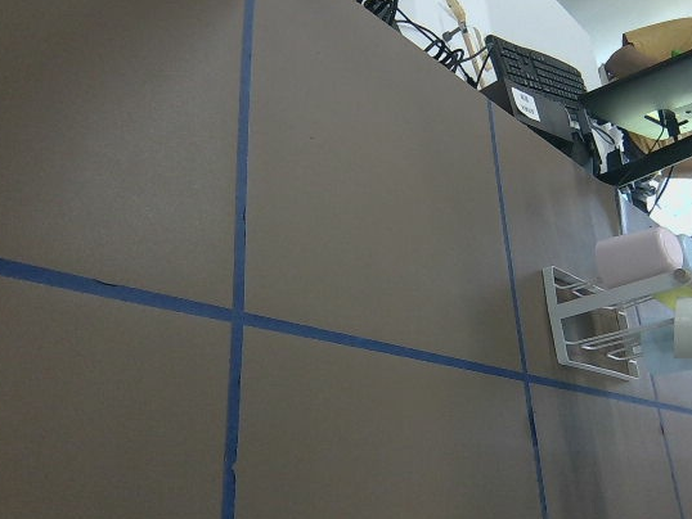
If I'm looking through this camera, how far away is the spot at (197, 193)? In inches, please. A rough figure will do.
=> ~18 inches
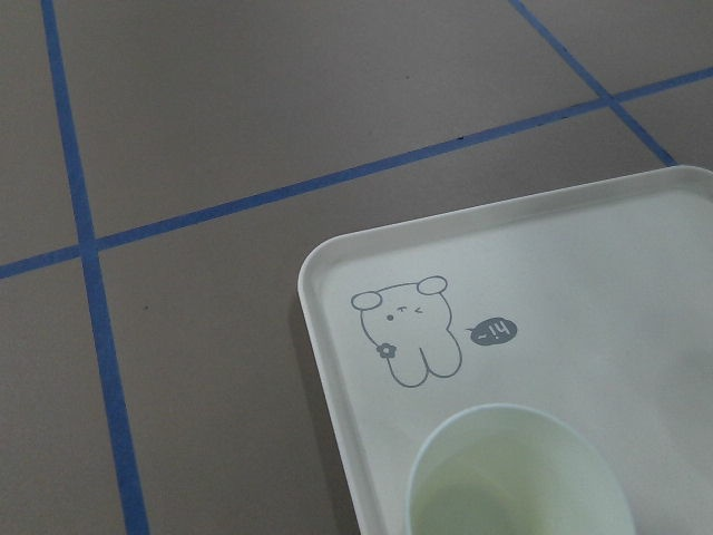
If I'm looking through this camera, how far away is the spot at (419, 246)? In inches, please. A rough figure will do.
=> ~13 inches
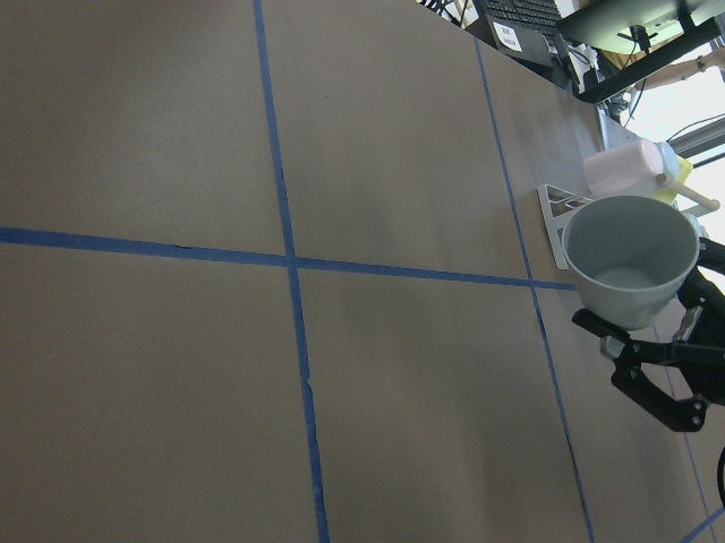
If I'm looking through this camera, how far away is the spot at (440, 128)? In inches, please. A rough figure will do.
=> ~27 inches
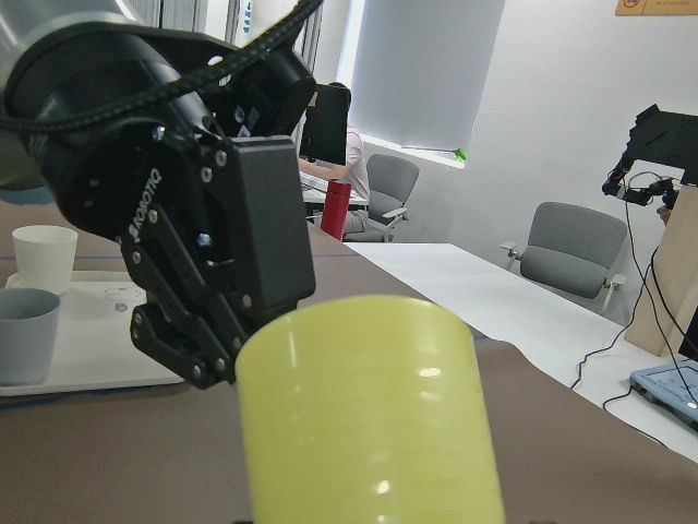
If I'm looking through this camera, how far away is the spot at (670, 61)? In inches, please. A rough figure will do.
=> ~93 inches
